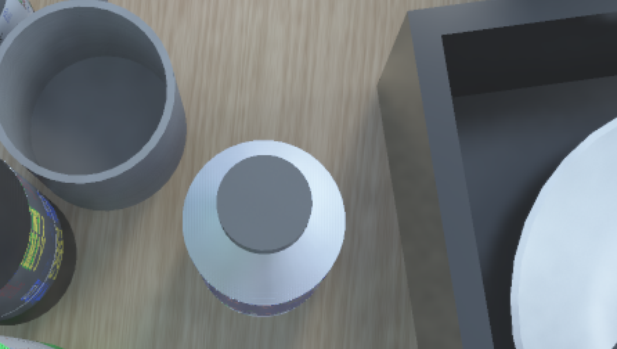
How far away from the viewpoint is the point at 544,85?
572mm

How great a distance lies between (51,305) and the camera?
1.793 ft

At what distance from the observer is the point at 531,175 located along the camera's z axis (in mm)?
566

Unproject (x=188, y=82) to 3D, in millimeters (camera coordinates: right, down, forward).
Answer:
(-53, -41, 570)

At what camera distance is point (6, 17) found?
1.644 ft

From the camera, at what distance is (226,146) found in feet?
1.857

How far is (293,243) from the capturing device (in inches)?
16.23

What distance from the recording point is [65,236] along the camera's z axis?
0.527 metres

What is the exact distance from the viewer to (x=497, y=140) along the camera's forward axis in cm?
56.8

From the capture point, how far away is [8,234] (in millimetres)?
414

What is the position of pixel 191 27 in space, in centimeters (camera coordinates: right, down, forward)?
(-5.2, -6.6, 57.4)
